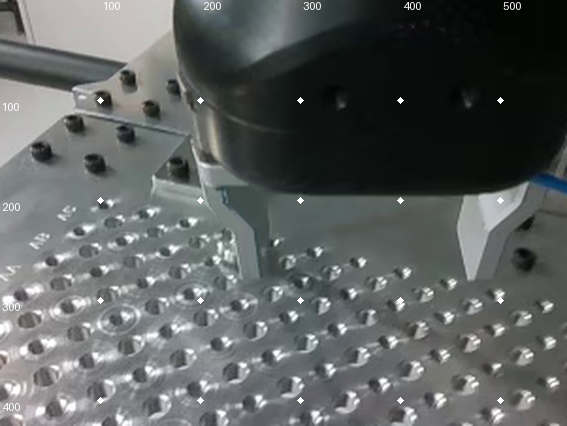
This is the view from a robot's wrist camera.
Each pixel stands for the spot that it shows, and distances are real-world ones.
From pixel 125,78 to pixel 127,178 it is 0.100 meters.
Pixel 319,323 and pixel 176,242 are 0.076 meters apart.
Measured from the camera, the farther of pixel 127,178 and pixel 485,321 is pixel 127,178.
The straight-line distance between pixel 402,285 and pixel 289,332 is 0.055 meters.
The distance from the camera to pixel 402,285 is 0.239 meters.
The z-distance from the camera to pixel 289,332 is 0.219 meters.
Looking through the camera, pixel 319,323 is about 0.222 meters away.
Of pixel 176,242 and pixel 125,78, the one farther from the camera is pixel 125,78.
